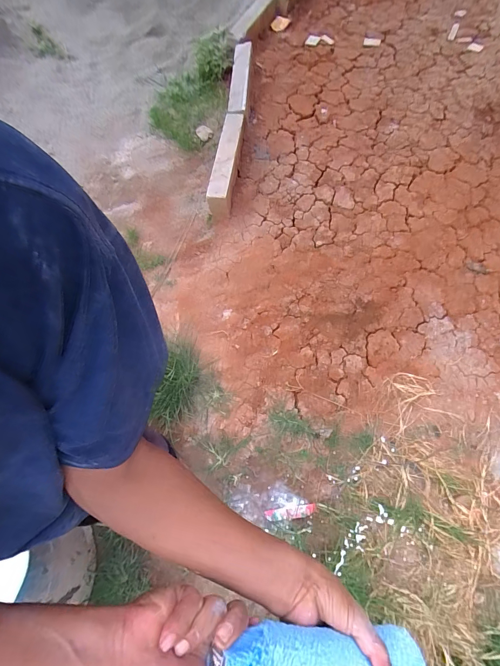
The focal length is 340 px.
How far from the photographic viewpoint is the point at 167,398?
1.327m

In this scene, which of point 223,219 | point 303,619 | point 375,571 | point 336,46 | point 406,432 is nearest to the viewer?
point 303,619

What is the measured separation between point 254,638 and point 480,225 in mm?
2014

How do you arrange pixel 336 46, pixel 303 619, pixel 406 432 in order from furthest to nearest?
pixel 336 46 → pixel 406 432 → pixel 303 619

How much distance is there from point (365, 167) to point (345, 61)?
689mm

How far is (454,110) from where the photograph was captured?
198.3 centimetres

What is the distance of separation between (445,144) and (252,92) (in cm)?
110.7

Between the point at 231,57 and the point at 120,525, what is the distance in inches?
78.86

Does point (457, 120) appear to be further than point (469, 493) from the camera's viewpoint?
Yes

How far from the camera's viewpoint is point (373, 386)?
1441 millimetres

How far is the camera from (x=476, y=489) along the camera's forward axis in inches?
50.94

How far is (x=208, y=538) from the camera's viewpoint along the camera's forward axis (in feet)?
1.136

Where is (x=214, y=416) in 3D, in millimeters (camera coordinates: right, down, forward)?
(-148, 343, 1388)

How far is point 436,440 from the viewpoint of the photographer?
4.513ft

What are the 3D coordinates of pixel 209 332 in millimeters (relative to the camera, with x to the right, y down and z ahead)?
(-182, -1, 1531)

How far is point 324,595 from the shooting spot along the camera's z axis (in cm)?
36.3

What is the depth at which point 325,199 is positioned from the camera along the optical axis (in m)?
1.746

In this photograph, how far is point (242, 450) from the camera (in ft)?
4.423

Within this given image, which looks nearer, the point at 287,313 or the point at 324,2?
the point at 287,313

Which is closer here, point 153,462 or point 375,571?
point 153,462

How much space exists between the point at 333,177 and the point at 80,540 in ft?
6.533

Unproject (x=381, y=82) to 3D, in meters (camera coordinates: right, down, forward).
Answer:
(0.772, -1.472, 1.982)

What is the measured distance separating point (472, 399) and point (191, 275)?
137.1 cm
